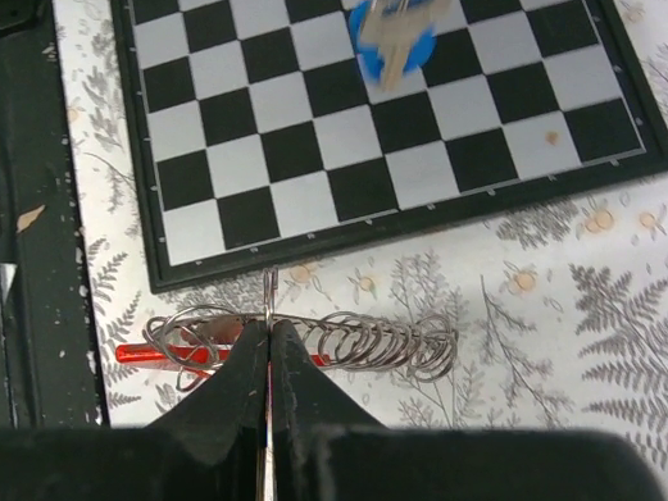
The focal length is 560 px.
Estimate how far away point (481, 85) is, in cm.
33.9
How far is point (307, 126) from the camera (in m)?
0.35
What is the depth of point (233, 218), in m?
0.35
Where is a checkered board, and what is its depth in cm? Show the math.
Position in the image: (300, 164)
Opposite edges: (129, 121), (631, 48)
Apparent size = √((631 − 129)² + (121 − 48)²) = 507 px
Physical size ≈ 31.7 cm
Depth = focal length × physical size / apparent size = 560 × 31.7 / 507 = 35.0 cm
